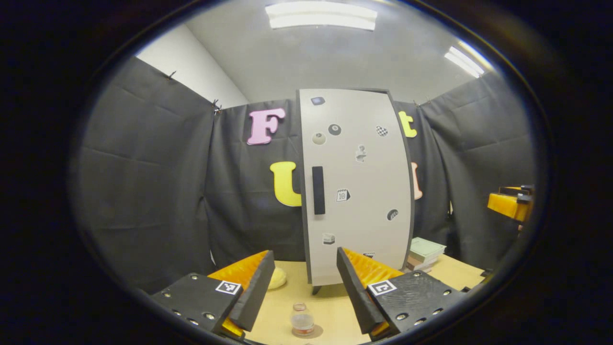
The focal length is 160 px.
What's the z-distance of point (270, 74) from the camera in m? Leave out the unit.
1.886
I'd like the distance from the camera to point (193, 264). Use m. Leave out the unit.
0.577
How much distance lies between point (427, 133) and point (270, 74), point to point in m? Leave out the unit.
2.299
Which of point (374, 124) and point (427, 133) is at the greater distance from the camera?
point (427, 133)
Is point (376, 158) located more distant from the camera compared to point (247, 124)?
No.
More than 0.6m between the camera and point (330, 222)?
No.
